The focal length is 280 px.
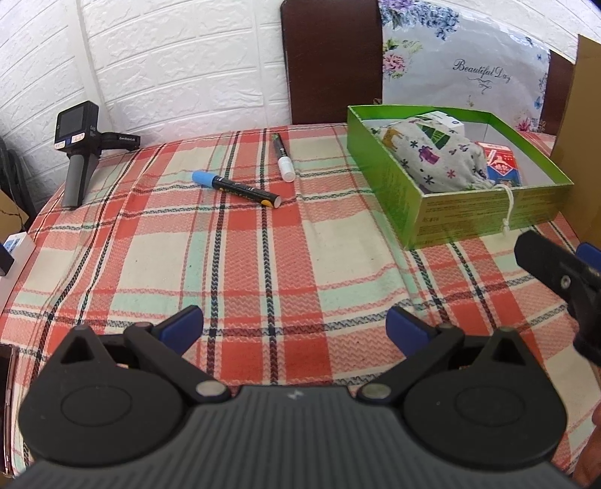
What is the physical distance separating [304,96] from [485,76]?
1.264 ft

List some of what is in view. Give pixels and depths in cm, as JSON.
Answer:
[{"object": "grey handle", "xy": [77, 151], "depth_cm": 34.6}, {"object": "patterned drawstring pouch", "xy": [432, 158], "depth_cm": 25.0}, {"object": "green box", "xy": [398, 184], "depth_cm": 24.4}, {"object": "red carton", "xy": [502, 166], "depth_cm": 26.8}, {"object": "floral bag", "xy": [462, 64], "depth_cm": 38.6}]

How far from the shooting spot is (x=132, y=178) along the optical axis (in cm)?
38.3

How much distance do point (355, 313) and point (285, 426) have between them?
0.173 metres

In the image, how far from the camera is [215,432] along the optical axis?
4.5cm

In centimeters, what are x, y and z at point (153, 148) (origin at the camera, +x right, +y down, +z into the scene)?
(-26.4, -17.8, 46.4)

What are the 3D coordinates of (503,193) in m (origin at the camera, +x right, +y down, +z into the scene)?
(0.204, -0.047, 0.211)

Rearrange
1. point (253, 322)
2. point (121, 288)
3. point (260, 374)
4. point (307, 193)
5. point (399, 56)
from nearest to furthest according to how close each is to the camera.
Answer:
point (260, 374)
point (253, 322)
point (121, 288)
point (307, 193)
point (399, 56)

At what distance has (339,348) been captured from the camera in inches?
7.62

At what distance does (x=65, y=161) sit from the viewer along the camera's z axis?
474 mm

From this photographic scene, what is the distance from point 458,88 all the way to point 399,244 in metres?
0.416

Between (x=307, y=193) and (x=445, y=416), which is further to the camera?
(x=307, y=193)

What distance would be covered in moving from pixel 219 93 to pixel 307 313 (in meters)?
0.421

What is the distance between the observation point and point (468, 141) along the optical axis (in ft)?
0.765

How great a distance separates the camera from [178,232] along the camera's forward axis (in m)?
0.291

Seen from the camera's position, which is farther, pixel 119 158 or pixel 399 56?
pixel 119 158

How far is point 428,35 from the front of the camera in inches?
13.91

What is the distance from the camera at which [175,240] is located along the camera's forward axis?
283mm
